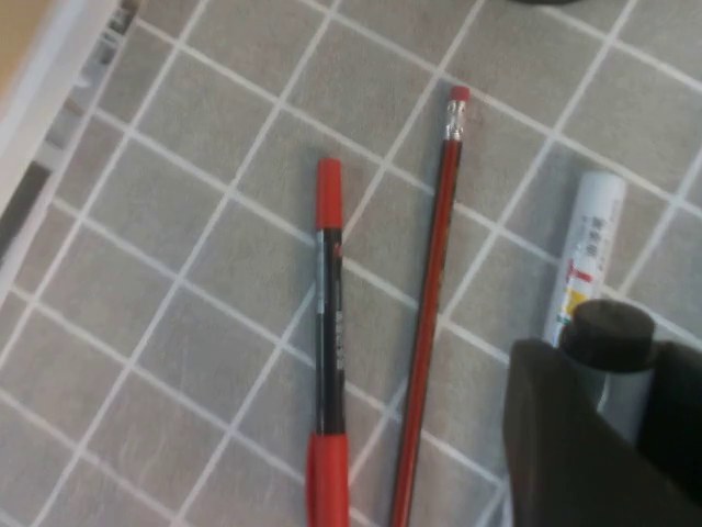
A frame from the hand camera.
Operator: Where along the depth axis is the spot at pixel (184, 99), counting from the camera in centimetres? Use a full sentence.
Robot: The spot at pixel (184, 99) sits 26.8 cm from the camera.
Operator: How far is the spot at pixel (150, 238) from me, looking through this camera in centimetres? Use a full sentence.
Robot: Looking through the camera, the spot at pixel (150, 238) is about 26.7 cm away.
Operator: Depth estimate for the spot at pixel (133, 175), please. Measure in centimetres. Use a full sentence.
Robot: Looking through the camera, the spot at pixel (133, 175) is about 26.9 cm away.
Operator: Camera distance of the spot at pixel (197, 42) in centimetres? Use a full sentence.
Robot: The distance between the lens and the spot at pixel (197, 42) is 26.8 cm.
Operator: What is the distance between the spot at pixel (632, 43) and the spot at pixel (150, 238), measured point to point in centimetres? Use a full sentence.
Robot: A straight line from the spot at pixel (632, 43) to the spot at pixel (150, 238) would be 19.7 cm long.
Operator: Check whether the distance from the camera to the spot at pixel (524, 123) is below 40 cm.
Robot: Yes
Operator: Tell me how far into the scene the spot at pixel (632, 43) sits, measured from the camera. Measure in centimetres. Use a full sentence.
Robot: From where the picture was taken, the spot at pixel (632, 43) is about 24.5 cm away.
